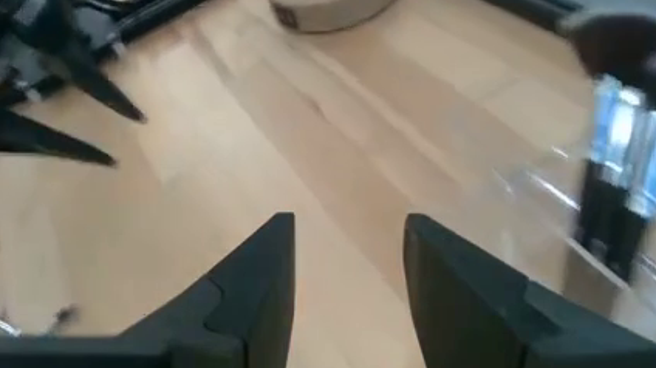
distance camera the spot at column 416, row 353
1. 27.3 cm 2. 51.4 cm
1. 27.3 cm
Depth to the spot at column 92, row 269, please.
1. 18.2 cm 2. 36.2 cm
2. 36.2 cm
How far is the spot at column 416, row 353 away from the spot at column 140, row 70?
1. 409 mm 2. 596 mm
1. 409 mm
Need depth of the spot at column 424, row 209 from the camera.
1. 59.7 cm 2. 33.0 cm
2. 33.0 cm
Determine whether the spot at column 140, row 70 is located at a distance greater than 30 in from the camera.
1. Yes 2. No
2. No
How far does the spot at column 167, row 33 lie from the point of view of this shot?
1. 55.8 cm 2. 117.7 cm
1. 55.8 cm
